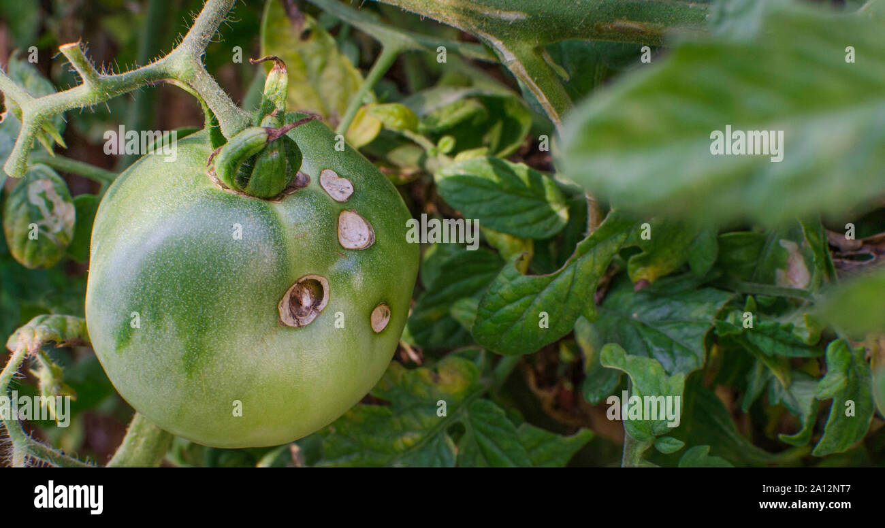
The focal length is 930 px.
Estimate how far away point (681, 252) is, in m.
0.25
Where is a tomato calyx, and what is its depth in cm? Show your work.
Location: (263, 147)
Edges: (248, 194), (284, 64)
Apparent size = sqrt((284 - 248)^2 + (194 - 64)^2) = 135 px
Physical size ≈ 2.9 cm
Depth = focal length * physical size / apparent size = 930 * 2.9 / 135 = 20.0 cm
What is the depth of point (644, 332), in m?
0.26
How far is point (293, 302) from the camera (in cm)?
20.5
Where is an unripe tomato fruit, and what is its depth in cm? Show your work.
Location: (242, 294)
Edges: (88, 321), (415, 265)
Apparent size = sqrt((415 - 88)^2 + (321 - 265)^2) = 332 px
Physical size ≈ 7.2 cm
Depth = focal length * physical size / apparent size = 930 * 7.2 / 332 = 20.2 cm
